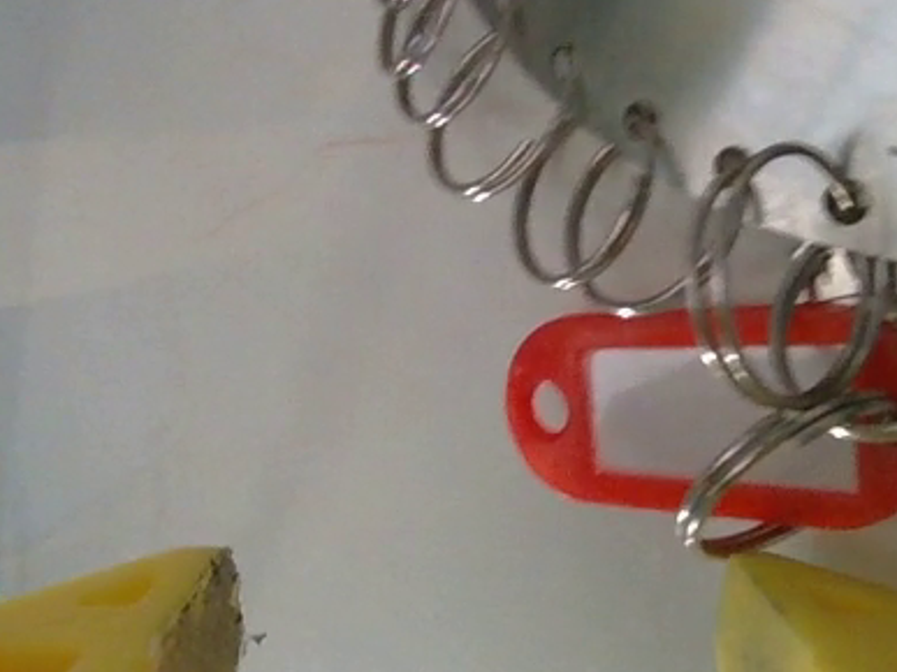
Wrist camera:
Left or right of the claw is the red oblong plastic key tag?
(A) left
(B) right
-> B
